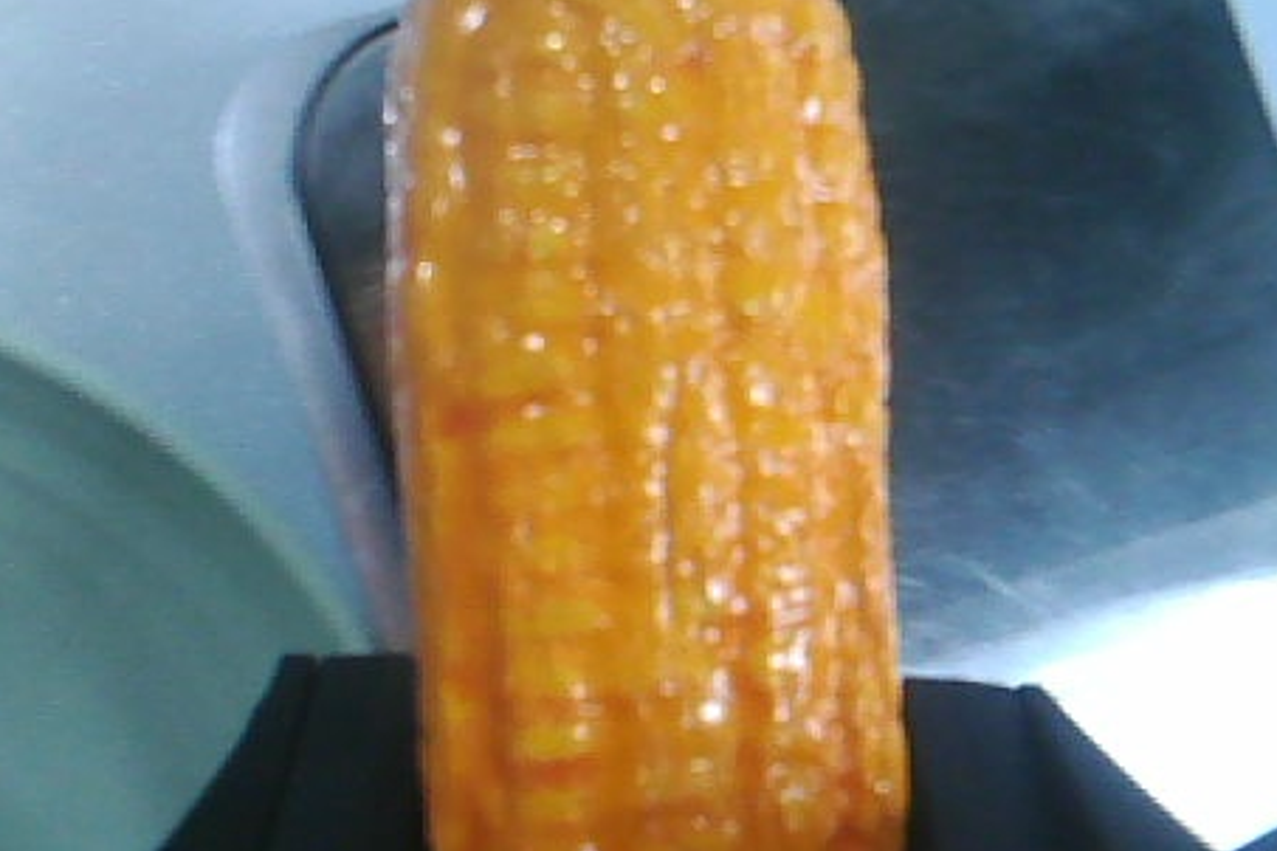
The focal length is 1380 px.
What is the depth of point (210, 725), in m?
0.176
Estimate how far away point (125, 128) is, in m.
0.196
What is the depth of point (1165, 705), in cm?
18.6
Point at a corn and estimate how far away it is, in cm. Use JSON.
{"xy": [655, 573], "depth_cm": 8.8}
